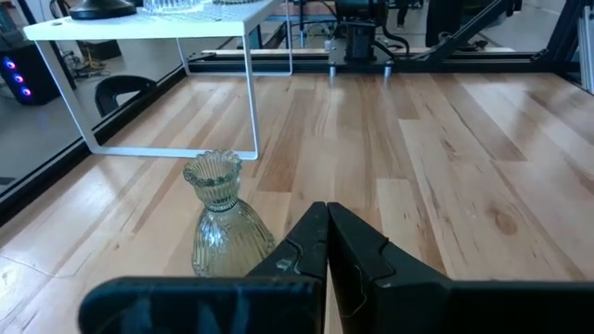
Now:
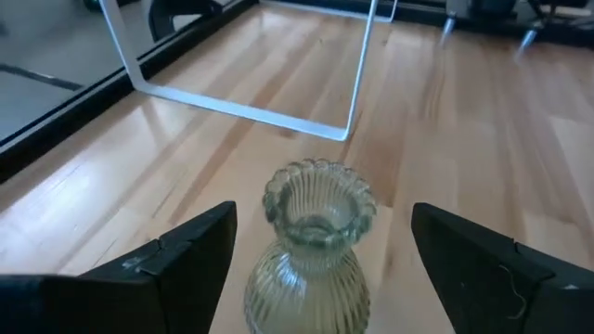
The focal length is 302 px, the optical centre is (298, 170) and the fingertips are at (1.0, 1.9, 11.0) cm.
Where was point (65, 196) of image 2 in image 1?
[45, 233]
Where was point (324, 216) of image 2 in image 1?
[218, 177]
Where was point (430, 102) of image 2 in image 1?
[318, 124]
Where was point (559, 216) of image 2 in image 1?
[398, 176]
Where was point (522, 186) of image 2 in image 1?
[376, 163]
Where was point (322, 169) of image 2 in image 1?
[215, 157]
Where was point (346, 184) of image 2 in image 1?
[227, 158]
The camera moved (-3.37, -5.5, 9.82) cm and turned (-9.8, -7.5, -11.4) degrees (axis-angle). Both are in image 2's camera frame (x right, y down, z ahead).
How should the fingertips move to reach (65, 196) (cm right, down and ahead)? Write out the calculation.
In image 1: (45, 233)
Lens distortion: small
Without the rotation = (45, 233) rotated by (9.8, 7.5, 11.4) degrees = (105, 135)
Parallax in y = 135 - 196 = -61 px
Pixels from centre = 135 - 170 = -35 px
Depth = (focal length * move down - pixels from centre * move ahead) / parallax = (302 * (-5.5) - (-35) * 9.82) / (-61) = (-1661 - (-343.7)) / (-61) = -1317.3 / (-61) = 21.6 cm
Right of the camera ~ -17.0 cm
Down from the camera ~ 1.9 cm
Offset = (right, down, depth) - fingertips = (-17.0, 1.9, 21.6) - (1.0, 1.9, 11.0) = (-18.0, 0.0, 10.6) cm
Between the fingers? no
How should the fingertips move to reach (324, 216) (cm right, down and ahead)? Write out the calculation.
In image 1: (218, 177)
Lens distortion: small
Without the rotation = (218, 177) rotated by (9.8, 7.5, 11.4) degrees = (263, 114)
Parallax in y = 114 - 216 = -102 px
Pixels from centre = 114 - 170 = -56 px
Depth = (focal length * move down - pixels from centre * move ahead) / parallax = (302 * (-5.5) - (-56) * 9.82) / (-102) = (-1661 - (-549.92)) / (-102) = -1111.08 / (-102) = 10.9 cm
Right of the camera = (x - centre x) * depth / focal length = (324 - 298) * 10.9 / 302 = 0.9 cm
Down from the camera = (y - centre y) * depth / focal length = (216 - 170) * 10.9 / 302 = 1.7 cm
Offset = (right, down, depth) - fingertips = (0.9, 1.7, 10.9) - (1.0, 1.9, 11.0) = (-0.1, -0.2, -0.1) cm
Between the fingers? yes
